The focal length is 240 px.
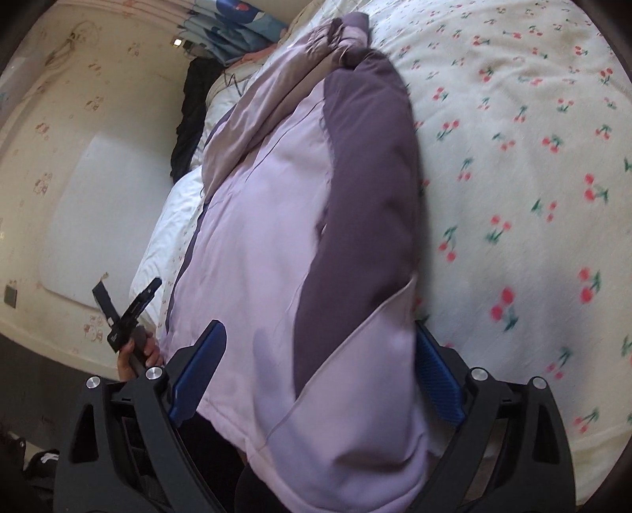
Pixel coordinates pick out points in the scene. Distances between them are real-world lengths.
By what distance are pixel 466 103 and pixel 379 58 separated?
11.5 cm

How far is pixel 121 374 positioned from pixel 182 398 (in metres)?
0.416

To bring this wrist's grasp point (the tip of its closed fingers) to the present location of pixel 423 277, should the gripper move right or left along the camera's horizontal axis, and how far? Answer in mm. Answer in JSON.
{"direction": "right", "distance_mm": 56}

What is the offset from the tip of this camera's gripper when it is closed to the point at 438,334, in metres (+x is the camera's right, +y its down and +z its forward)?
(0.059, 0.001, -0.025)

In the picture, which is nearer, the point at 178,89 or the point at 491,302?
the point at 491,302

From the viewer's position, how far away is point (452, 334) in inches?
3.85

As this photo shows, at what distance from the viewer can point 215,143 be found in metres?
0.418

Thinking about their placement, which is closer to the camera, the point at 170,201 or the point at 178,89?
the point at 170,201

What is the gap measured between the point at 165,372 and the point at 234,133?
415 millimetres

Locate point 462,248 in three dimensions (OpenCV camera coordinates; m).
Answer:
(0.071, -0.004, 0.101)

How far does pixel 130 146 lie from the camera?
0.818 m

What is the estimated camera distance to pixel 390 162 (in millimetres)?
110

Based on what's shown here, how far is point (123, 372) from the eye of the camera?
0.979 ft

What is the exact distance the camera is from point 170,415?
0.176 feet

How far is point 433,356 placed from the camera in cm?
7.9

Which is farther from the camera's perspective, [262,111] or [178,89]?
[178,89]

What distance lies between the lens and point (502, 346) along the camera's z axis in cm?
7.6

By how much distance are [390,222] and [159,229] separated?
789mm

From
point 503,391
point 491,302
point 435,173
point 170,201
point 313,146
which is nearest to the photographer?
point 503,391

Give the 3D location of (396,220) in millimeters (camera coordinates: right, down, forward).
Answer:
(35, -15, 97)

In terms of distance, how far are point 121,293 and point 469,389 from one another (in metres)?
1.082

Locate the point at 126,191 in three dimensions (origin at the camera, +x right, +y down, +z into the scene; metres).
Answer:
(-0.821, -0.285, 0.804)

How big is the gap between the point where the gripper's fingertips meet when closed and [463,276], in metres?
0.080

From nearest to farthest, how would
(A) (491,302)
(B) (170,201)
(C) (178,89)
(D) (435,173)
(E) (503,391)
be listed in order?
1. (E) (503,391)
2. (A) (491,302)
3. (D) (435,173)
4. (B) (170,201)
5. (C) (178,89)

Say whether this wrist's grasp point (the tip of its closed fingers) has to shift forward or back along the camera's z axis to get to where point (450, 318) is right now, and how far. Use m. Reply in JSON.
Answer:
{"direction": "back", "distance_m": 0.029}

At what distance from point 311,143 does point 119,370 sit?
47.9cm

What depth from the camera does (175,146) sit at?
0.864 meters
